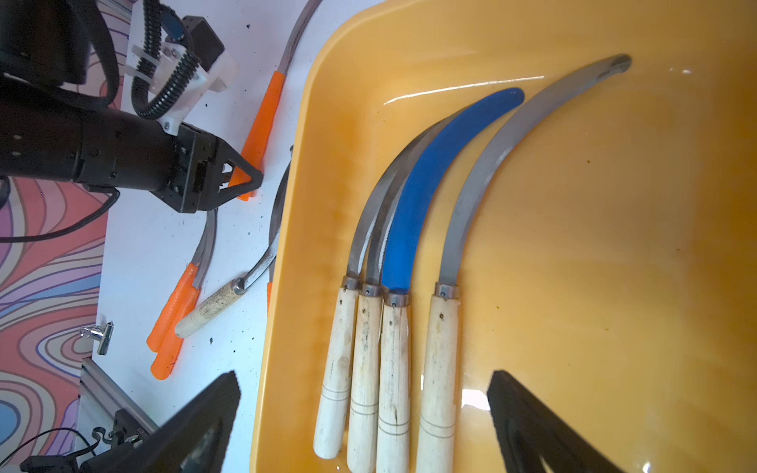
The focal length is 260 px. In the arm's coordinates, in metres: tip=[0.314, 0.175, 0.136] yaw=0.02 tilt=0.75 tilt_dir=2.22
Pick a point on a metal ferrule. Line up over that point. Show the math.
Metal ferrule: at (448, 291)
Where the gripper would land: (437, 333)
Gap right in the image ≈ 0.007 m
Gap up in the image ≈ 0.026 m
Image right, in the arm's axes = (cos(yaw), sin(yaw)) = (cos(0.02), sin(0.02)) = (1.000, 0.020)
Image up, in the arm's axes = (-sin(yaw), cos(yaw)) = (-0.020, 1.000)
Move = gap right × image right + gap up × image up = 0.007 × (1.000, 0.020) + 0.026 × (-0.020, 1.000) = (0.006, 0.026) m
Target = tip + move = (0.314, 0.175) + (0.006, 0.026) = (0.320, 0.201) m
Length of the move = √(0.006² + 0.026²) = 0.027 m
Already lined up (within 0.02 m)? 0.027 ≥ 0.02, so no
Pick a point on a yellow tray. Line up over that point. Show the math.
Yellow tray: at (608, 274)
Where the gripper would land: (437, 333)
Gap right in the image ≈ 0.097 m
Gap up in the image ≈ 0.038 m
Image right, in the arm's axes = (cos(yaw), sin(yaw)) = (cos(0.02), sin(0.02)) = (1.000, 0.020)
Image up, in the arm's axes = (-sin(yaw), cos(yaw)) = (-0.020, 1.000)
Move = gap right × image right + gap up × image up = 0.097 × (1.000, 0.020) + 0.038 × (-0.020, 1.000) = (0.096, 0.040) m
Target = tip + move = (0.314, 0.175) + (0.096, 0.040) = (0.410, 0.215) m
Length of the move = √(0.096² + 0.040²) = 0.104 m
Already lined up (within 0.02 m)? 0.104 ≥ 0.02, so no
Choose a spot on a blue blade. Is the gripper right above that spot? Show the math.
Blue blade: at (482, 114)
Where the gripper would land: (437, 333)
Gap right in the image ≈ 0.034 m
Gap up in the image ≈ 0.145 m
Image right, in the arm's axes = (cos(yaw), sin(yaw)) = (cos(0.02), sin(0.02)) = (1.000, 0.020)
Image up, in the arm's axes = (-sin(yaw), cos(yaw)) = (-0.020, 1.000)
Move = gap right × image right + gap up × image up = 0.034 × (1.000, 0.020) + 0.145 × (-0.020, 1.000) = (0.031, 0.146) m
Target = tip + move = (0.314, 0.175) + (0.031, 0.146) = (0.345, 0.321) m
Length of the move = √(0.031² + 0.146²) = 0.149 m
Lined up (within 0.02 m)? 0.149 ≥ 0.02, so no
